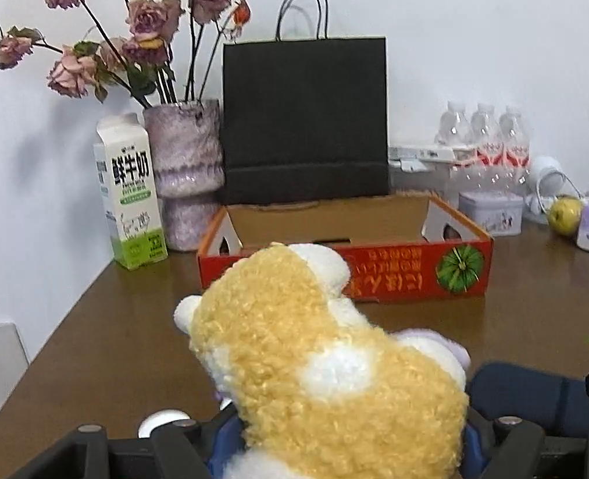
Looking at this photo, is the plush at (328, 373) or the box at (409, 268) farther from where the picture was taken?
Probably the box.

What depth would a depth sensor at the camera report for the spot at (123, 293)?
The spot at (123, 293) sits about 560 mm away.

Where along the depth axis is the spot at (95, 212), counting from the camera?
Close to 793 mm.

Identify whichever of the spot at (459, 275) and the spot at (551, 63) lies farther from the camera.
The spot at (551, 63).

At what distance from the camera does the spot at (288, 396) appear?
Somewhere near 104 mm.

